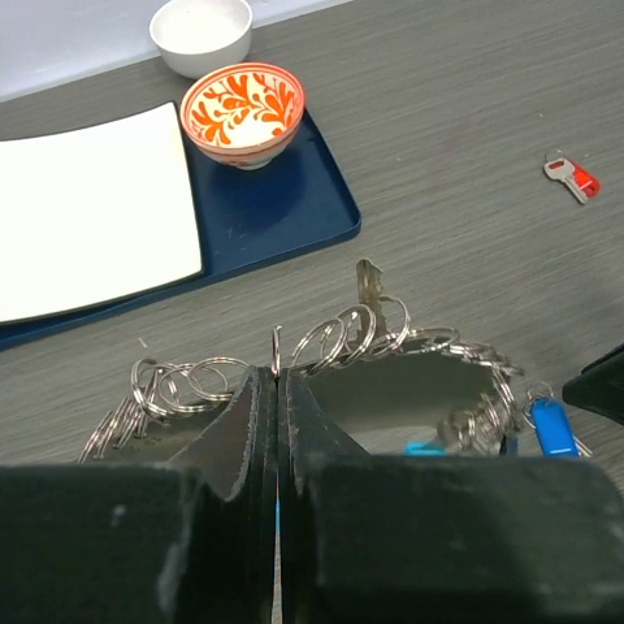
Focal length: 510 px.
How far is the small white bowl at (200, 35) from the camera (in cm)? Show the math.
Actual size ≈ 10.4 cm
Edge pixels: (152, 39), (250, 39)
Apparent size = 250 - 152 = 98 px
Depth = focal length × actual size / apparent size = 510 × 10.4 / 98 = 54.1 cm
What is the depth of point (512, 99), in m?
0.511
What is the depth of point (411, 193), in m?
0.465
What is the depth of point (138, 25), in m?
0.586
